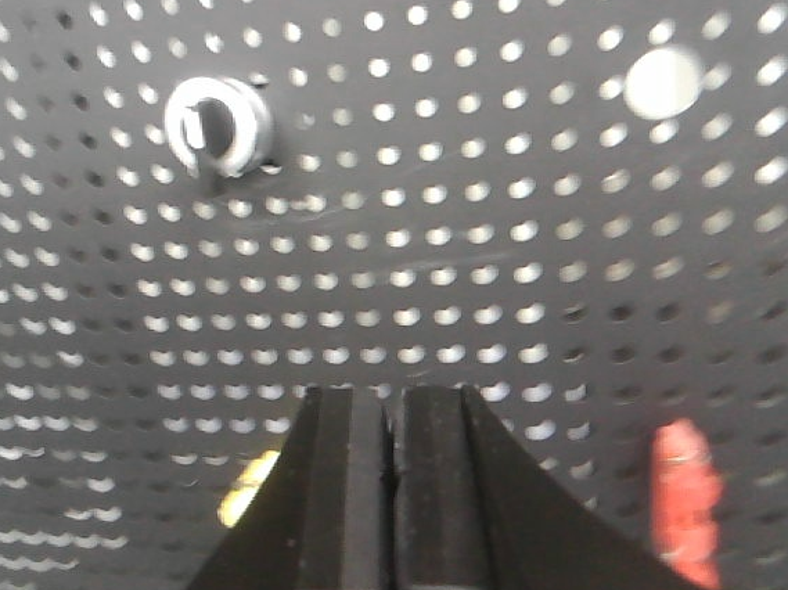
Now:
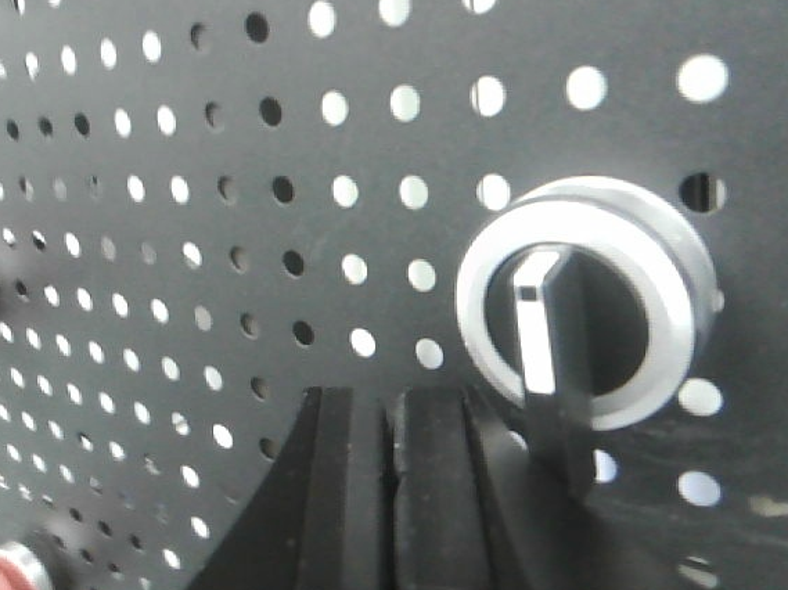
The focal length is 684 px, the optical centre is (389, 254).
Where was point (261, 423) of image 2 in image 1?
[70, 246]
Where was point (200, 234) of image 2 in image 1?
[23, 132]
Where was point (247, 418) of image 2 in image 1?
[60, 246]
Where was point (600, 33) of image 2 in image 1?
[220, 7]
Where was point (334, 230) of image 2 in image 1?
[106, 116]
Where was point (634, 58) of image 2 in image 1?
[235, 17]
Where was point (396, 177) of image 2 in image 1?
[137, 82]
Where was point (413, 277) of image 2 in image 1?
[152, 135]
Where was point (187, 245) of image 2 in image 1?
[15, 141]
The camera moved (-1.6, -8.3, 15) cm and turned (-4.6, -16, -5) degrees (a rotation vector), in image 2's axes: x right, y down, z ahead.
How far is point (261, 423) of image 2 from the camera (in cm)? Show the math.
In image 1: (70, 246)
Lens distortion: small
Corrected for the turn = (70, 246) rotated by (4.6, 16, 5) degrees = (283, 176)
Shift in y = 176 - 423 = -247 px
Pixels from centre = 176 - 254 = -78 px
Depth = (focal length * move down - pixels from centre * move ahead) / shift = (684 * (-8.3) - (-78) * 15) / (-247) = (-5677.2 - (-1170)) / (-247) = -4507.2 / (-247) = 18.2 cm
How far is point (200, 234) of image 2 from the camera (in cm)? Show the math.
In image 1: (23, 132)
Lens distortion: small
Corrected for the turn = (23, 132) rotated by (4.6, 16, 5) degrees = (250, 68)
Shift in y = 68 - 234 = -166 px
Pixels from centre = 68 - 254 = -186 px
Depth = (focal length * move down - pixels from centre * move ahead) / shift = (684 * (-8.3) - (-186) * 15) / (-166) = (-5677.2 - (-2790)) / (-166) = -2887.2 / (-166) = 17.4 cm
